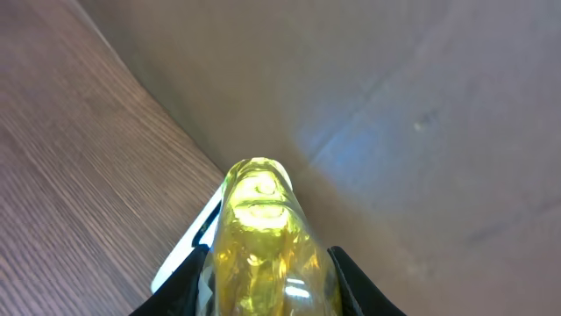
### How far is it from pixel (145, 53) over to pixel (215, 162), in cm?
Going straight from pixel (145, 53) to pixel (215, 162) covers 19.0 cm.

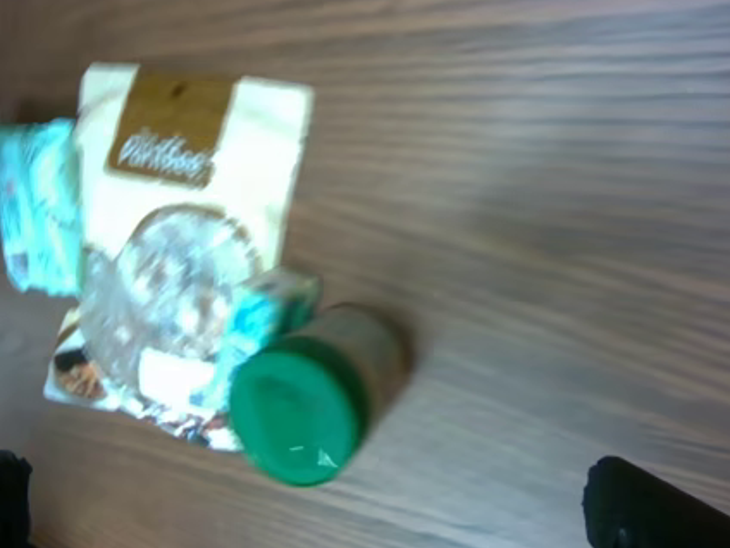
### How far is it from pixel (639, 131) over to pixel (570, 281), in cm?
Going straight from pixel (639, 131) to pixel (570, 281) covers 7.3 cm.

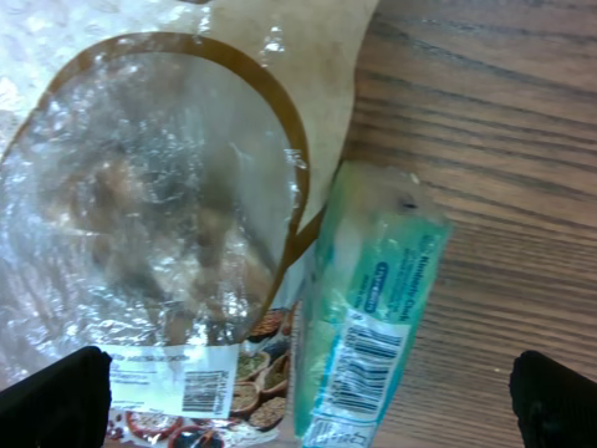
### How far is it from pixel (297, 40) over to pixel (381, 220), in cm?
Going straight from pixel (297, 40) to pixel (381, 220) covers 6.1 cm.

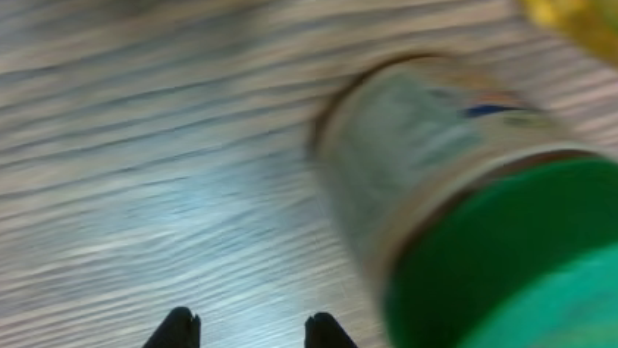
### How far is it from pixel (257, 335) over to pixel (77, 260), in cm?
Going straight from pixel (257, 335) to pixel (77, 260) covers 8.2 cm.

